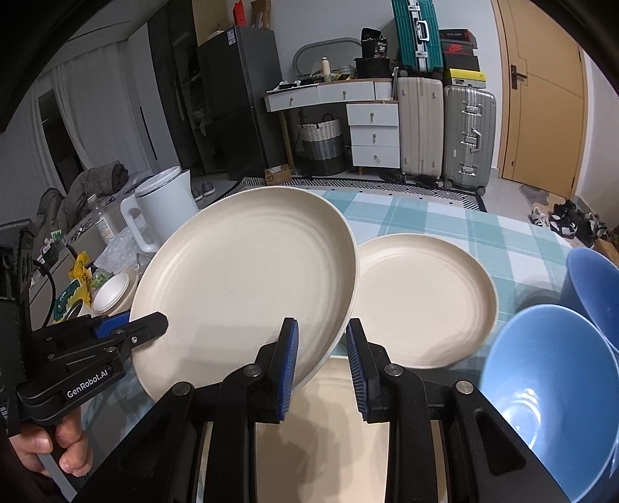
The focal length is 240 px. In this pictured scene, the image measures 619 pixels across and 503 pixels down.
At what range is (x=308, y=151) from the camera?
1.912 meters

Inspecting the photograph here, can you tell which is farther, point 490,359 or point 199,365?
point 199,365

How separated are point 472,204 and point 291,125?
5.780 ft

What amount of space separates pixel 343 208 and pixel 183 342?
40.6cm

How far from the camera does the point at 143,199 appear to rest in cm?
46.2

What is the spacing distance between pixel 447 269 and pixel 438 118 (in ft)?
5.149

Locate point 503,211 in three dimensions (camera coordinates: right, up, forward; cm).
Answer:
(132.3, 40.9, 129.8)

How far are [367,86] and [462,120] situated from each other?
724mm

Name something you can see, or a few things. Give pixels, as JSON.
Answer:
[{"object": "blue bowls", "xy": [549, 387]}]

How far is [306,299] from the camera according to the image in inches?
6.64

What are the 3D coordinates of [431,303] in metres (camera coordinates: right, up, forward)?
(0.143, -0.046, 0.278)

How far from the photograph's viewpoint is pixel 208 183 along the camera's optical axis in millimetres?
2229

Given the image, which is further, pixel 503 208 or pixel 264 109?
pixel 264 109

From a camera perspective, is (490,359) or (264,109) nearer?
(490,359)

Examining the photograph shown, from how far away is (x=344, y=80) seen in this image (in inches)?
53.32

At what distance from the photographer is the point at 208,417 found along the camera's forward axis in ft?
0.206

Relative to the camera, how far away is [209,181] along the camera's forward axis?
2268 millimetres

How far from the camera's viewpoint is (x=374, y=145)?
65.06 inches
